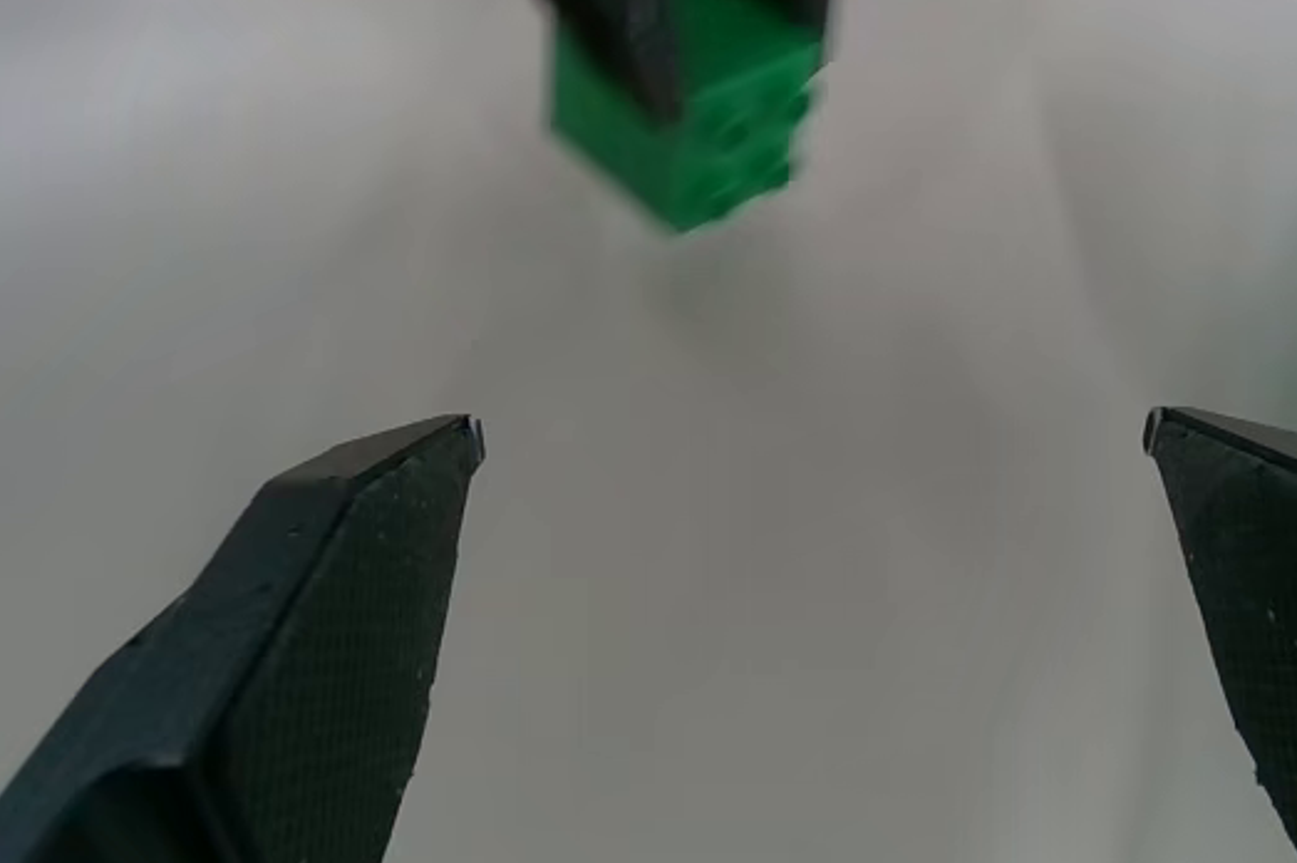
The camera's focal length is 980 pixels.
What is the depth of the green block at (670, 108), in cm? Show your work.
Physical span ~ 4.1 cm
Edges: (610, 180), (760, 2)
Apparent span = sqrt((760 - 610)**2 + (180 - 2)**2) = 233 px
Distance = focal length * physical span / apparent span = 980 * 4.1 / 233 = 17.2 cm
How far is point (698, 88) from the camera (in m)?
0.157
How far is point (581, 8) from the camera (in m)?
0.141
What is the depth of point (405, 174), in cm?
20.4
